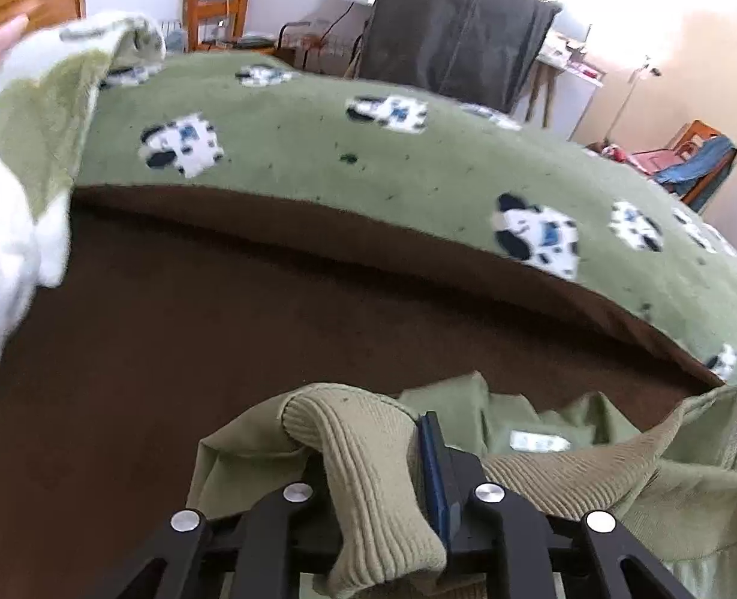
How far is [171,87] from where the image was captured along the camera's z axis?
412 mm

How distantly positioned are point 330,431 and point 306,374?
0.235 meters

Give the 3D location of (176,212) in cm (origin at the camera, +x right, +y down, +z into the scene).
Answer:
(-22.8, -10.7, 39.0)

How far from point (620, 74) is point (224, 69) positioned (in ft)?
5.746

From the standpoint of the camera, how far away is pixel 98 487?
21.0cm

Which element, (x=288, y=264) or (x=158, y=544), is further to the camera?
(x=288, y=264)

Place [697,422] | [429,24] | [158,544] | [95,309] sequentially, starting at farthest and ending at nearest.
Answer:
1. [429,24]
2. [95,309]
3. [697,422]
4. [158,544]

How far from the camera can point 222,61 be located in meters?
0.521

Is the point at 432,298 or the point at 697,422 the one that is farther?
the point at 432,298

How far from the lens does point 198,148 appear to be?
35.7 cm

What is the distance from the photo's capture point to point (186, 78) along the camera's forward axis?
44.1cm

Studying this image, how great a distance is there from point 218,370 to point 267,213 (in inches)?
6.48

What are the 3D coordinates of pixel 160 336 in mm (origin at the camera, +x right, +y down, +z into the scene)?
(-201, 31, 314)

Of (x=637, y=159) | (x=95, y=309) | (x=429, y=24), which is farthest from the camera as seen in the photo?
(x=637, y=159)

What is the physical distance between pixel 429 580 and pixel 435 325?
326 mm

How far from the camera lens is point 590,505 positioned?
0.368 ft

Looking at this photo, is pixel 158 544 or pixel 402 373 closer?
pixel 158 544

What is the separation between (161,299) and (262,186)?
15.5 centimetres

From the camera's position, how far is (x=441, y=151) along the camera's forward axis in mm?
373

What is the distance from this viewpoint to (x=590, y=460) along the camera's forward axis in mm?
127

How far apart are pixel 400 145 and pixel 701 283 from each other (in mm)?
464

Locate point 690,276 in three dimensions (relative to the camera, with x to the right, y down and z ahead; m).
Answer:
(0.451, -0.047, 0.373)

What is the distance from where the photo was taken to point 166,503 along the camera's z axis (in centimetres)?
22.0
